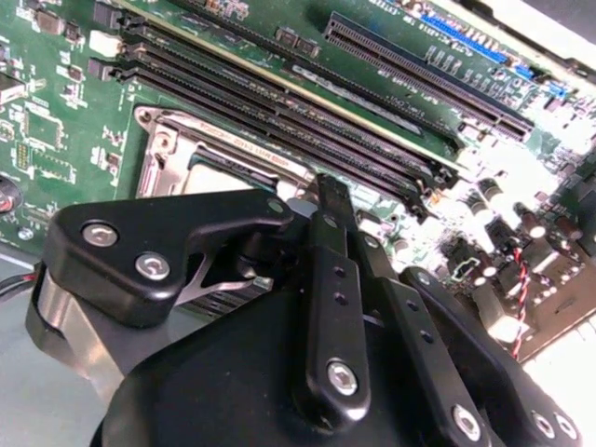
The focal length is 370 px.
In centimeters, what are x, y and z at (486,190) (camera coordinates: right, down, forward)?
(8.7, -1.4, 16.9)

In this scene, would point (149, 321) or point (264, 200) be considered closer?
point (149, 321)

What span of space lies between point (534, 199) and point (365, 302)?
0.118 m

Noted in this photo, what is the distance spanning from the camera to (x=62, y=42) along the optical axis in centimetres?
15.1

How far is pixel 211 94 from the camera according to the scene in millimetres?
155

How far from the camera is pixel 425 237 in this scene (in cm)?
18.8

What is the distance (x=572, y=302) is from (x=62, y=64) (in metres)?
0.249

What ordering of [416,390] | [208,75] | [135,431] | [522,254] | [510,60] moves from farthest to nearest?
[522,254] → [208,75] → [510,60] → [416,390] → [135,431]

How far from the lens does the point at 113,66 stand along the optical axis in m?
0.139

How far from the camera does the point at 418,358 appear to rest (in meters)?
0.076

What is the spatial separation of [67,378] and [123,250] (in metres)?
0.155

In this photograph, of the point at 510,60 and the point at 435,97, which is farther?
the point at 435,97

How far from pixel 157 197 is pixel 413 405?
7.3cm

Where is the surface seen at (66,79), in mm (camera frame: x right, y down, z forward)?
(-101, -62, 160)

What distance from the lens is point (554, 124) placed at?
151mm

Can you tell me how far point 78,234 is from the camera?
0.071m

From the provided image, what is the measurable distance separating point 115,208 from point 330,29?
96mm

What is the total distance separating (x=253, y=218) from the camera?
0.103 metres

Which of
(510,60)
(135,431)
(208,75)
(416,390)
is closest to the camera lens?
(135,431)

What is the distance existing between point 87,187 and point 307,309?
0.532 feet

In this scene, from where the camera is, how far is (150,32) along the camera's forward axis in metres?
0.141

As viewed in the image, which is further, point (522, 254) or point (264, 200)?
point (522, 254)

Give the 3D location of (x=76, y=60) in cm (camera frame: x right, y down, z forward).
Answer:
(-9.4, -6.8, 15.5)
